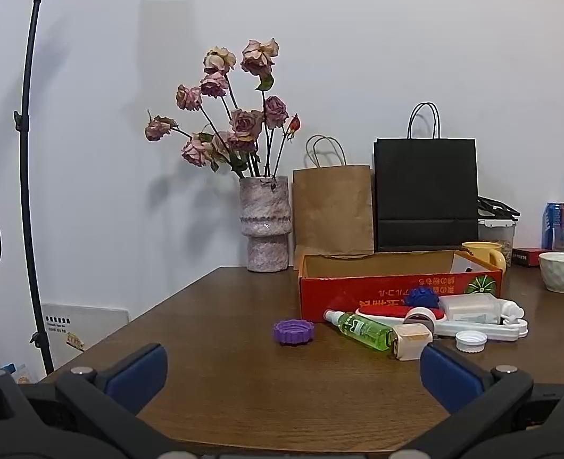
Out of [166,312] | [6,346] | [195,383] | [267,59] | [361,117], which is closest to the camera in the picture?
[195,383]

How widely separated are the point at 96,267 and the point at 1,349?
751 mm

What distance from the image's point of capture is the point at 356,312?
1.815 feet

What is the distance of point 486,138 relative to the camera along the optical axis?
970 millimetres

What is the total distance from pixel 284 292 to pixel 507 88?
32.72 inches

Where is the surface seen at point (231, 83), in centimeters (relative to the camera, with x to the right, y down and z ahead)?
(-14.6, -41.9, 108.7)

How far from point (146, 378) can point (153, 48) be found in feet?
4.05

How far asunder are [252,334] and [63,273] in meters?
1.03

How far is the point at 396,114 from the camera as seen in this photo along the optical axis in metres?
1.01

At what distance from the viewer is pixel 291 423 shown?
0.32 meters

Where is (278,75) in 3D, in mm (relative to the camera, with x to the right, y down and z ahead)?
(-12, -433, 1060)

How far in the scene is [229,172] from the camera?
1116 mm

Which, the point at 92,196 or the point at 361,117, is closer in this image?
the point at 361,117

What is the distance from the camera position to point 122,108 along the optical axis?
3.804 feet

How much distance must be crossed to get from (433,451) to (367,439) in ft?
0.87

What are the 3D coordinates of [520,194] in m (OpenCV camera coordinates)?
(0.663, -0.105, 0.967)

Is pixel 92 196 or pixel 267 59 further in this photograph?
pixel 92 196

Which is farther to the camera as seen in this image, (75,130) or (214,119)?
(75,130)

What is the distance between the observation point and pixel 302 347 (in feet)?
1.64

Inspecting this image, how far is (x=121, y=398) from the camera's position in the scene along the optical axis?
0.339 feet

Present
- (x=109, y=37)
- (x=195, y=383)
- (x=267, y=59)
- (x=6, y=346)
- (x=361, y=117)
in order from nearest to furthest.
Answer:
(x=195, y=383) < (x=267, y=59) < (x=361, y=117) < (x=109, y=37) < (x=6, y=346)

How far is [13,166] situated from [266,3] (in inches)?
43.28

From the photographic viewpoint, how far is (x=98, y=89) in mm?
1170
